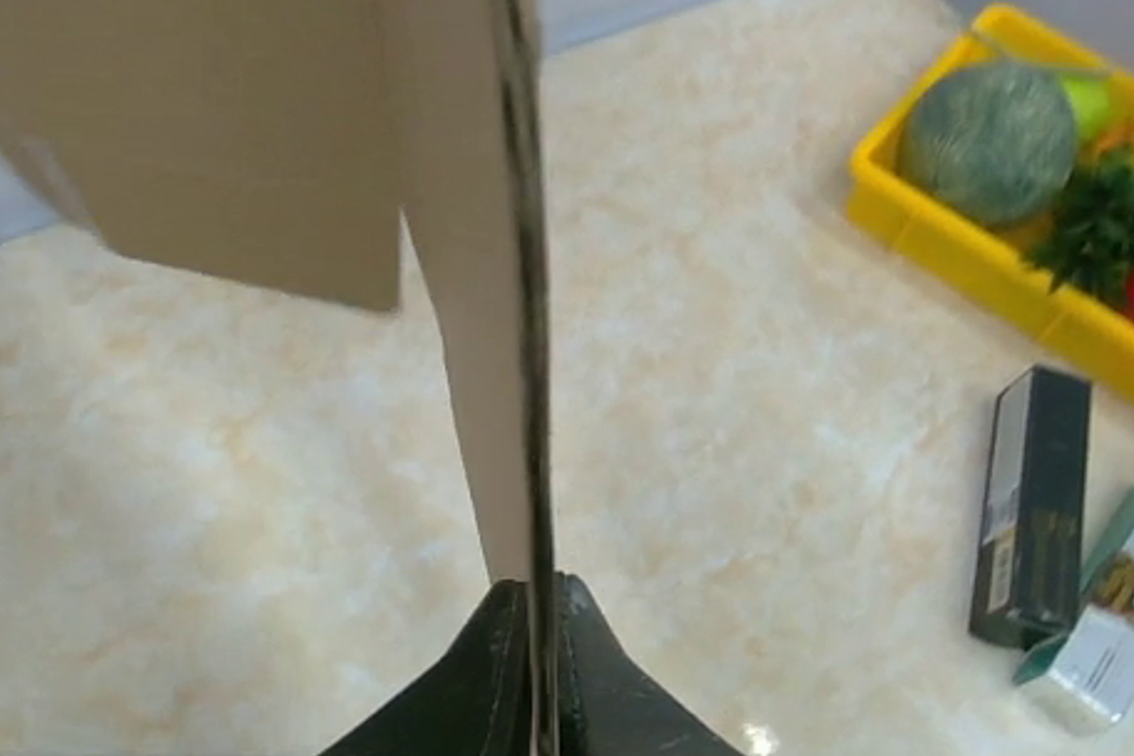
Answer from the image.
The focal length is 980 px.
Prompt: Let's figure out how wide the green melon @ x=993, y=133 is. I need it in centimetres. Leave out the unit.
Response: 11.3

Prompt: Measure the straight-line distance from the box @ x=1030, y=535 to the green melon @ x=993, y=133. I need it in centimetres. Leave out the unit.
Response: 27.7

